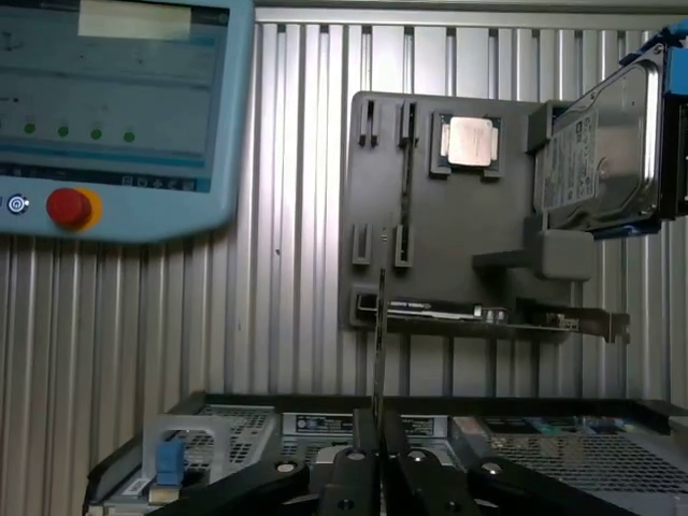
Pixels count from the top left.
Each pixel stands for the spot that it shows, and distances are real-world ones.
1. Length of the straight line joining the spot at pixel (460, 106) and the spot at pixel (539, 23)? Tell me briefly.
That's roughly 115 millimeters.
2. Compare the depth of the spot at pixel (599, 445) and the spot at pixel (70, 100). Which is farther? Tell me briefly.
The spot at pixel (70, 100) is deeper.
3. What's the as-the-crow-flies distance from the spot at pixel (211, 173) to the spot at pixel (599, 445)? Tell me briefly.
roughly 365 millimeters
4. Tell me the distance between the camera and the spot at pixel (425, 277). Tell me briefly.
Looks like 377 millimeters.
